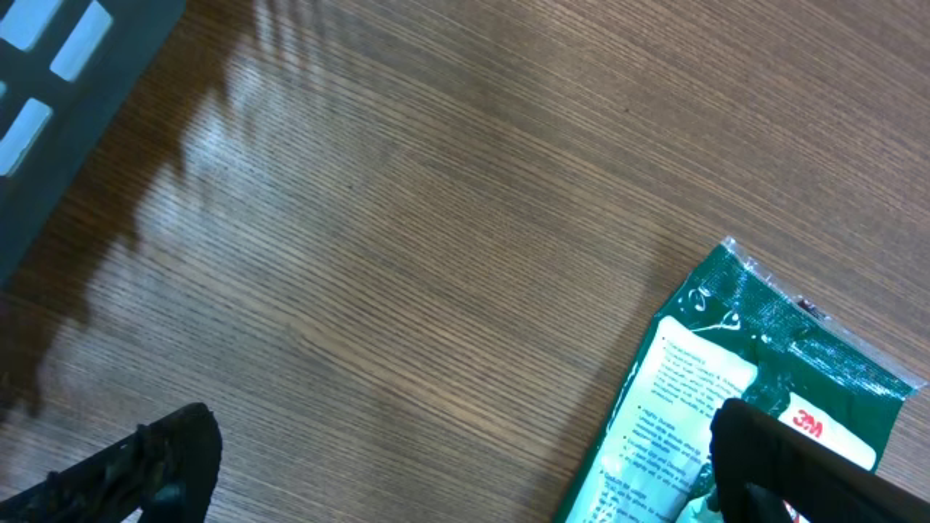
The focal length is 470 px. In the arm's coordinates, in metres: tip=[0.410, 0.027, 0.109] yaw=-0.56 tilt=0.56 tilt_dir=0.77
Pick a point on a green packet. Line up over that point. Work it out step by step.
Green packet: pixel (741, 342)
Going straight down, the gripper lands at: (425, 359)
Gap right in the image: about 0.153 m
Gap up in the image: about 0.008 m
Image right, in the arm's axes = (cos(yaw), sin(yaw)) = (cos(-0.56), sin(-0.56)) = (0.847, -0.531)
Image up, in the arm's axes = (-sin(yaw), cos(yaw)) = (0.531, 0.847)
Move = gap right * image right + gap up * image up = 0.153 * (0.847, -0.531) + 0.008 * (0.531, 0.847) = (0.134, -0.074) m
Target = tip + move = (0.410, 0.027) + (0.134, -0.074) = (0.544, -0.047) m
Length of the move = sqrt(0.134^2 + (-0.074)^2) = 0.153 m
Already lined up (within 0.02 m)? 0.153 >= 0.02, so no
